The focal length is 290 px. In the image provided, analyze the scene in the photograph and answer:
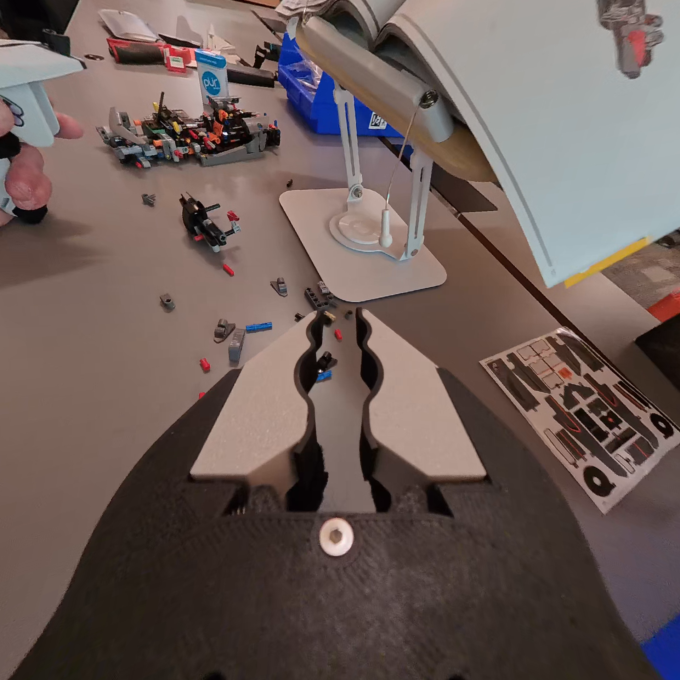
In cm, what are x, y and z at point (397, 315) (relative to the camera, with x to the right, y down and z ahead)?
(6.3, -2.7, 31.5)

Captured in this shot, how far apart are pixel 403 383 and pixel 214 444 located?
55 mm

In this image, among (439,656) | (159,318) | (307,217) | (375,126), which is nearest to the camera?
(439,656)

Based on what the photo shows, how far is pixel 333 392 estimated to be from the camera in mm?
247

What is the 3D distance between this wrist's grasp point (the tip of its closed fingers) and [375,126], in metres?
0.621

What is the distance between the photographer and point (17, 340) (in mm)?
222

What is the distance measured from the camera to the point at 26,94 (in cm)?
21.6

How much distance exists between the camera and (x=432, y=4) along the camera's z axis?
16.9cm

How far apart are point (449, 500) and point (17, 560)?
23.4 centimetres

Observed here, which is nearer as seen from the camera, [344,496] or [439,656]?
[439,656]

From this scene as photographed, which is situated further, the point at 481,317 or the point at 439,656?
the point at 481,317

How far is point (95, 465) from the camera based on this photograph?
0.606ft

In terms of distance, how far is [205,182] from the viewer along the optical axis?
396 millimetres

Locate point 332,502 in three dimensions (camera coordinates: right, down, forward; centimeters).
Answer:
(-0.5, 11.3, 19.8)

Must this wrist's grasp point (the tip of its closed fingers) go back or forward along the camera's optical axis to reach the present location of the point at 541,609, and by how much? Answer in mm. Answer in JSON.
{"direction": "back", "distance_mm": 111}

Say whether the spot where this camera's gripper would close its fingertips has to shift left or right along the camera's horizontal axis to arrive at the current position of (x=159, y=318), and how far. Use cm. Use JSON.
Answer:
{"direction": "left", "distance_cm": 16.3}

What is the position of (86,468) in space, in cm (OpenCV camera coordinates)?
(-16.3, 8.2, 18.3)

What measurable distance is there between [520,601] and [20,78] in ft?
1.244

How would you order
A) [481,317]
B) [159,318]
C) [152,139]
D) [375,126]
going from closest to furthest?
[159,318] → [481,317] → [152,139] → [375,126]

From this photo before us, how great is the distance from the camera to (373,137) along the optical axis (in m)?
0.611

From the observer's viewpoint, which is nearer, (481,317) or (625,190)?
(625,190)

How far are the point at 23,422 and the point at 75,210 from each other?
0.815 feet

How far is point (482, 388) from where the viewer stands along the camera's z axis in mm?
279

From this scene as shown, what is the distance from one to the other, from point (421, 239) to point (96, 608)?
1.188ft

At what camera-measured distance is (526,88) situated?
157 millimetres

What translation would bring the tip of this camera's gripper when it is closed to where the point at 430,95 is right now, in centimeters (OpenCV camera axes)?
(5.8, -14.4, 3.3)

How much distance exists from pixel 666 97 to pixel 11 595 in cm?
42.4
